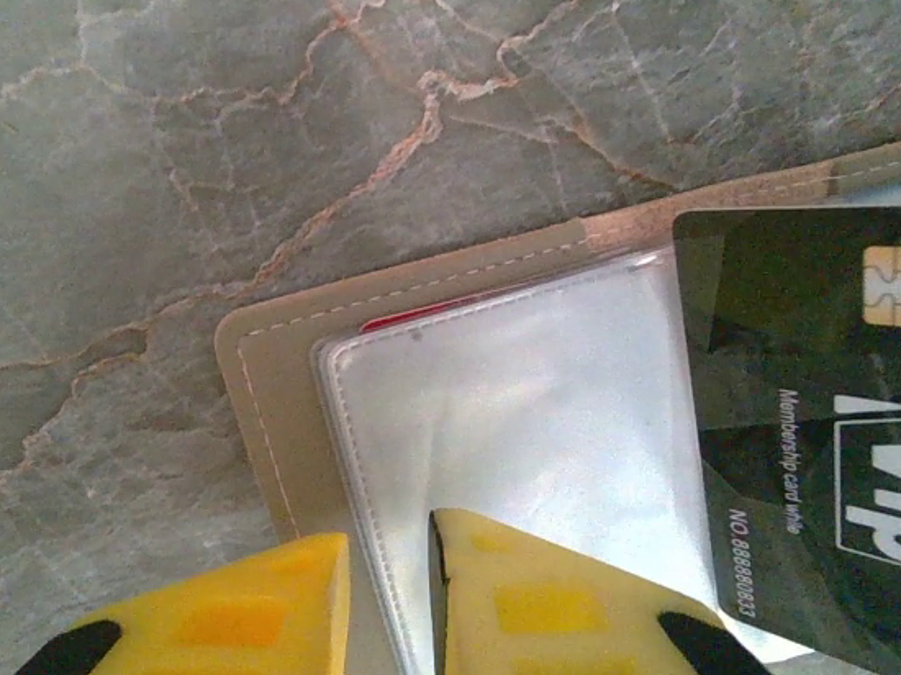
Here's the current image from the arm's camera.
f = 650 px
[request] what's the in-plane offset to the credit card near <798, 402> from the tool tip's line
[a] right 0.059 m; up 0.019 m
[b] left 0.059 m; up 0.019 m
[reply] a
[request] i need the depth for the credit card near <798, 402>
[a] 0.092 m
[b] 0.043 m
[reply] a
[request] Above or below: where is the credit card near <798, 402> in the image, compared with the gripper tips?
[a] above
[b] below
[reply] a
